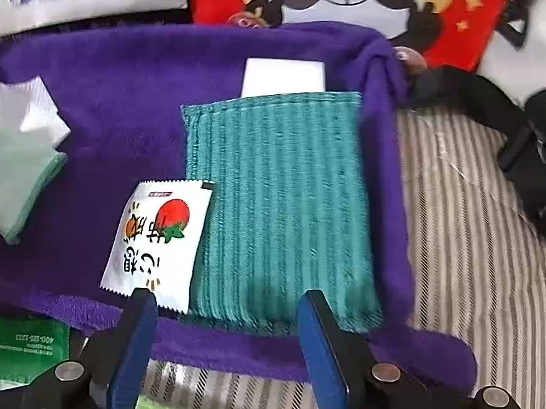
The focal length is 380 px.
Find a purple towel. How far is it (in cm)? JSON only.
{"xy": [108, 78], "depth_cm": 28.2}
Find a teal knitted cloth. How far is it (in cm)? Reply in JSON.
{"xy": [282, 208], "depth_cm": 17.1}
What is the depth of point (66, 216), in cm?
22.6
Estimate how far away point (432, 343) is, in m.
0.141
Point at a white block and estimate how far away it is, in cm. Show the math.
Position in the image: (285, 78)
Edges: (242, 77), (325, 77)
Apparent span = 325 - 242 = 83 px
True span ≈ 5.2 cm
Depth = focal length · true span / apparent span = 380 · 5.2 / 83 = 23.8 cm
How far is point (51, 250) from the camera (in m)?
0.215
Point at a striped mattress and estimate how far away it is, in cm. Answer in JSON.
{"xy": [499, 338], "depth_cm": 16.7}
